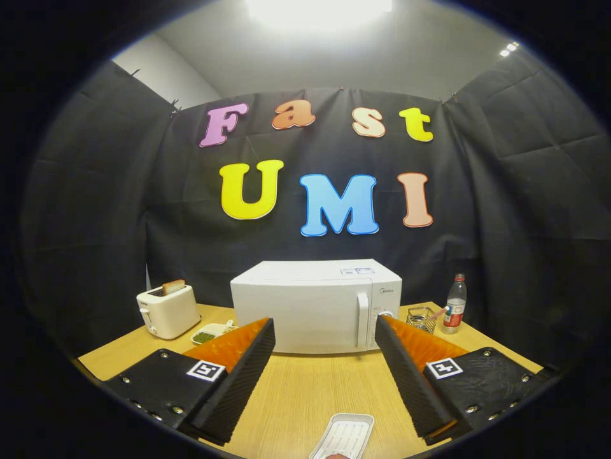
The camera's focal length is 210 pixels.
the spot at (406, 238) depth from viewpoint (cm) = 85.7
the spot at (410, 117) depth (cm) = 89.5
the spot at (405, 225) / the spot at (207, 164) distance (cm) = 102.4
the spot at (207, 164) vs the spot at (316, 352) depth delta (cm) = 51.4
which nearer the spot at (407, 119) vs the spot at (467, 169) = spot at (467, 169)
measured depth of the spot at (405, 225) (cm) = 86.5
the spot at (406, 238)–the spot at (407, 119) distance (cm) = 75.8
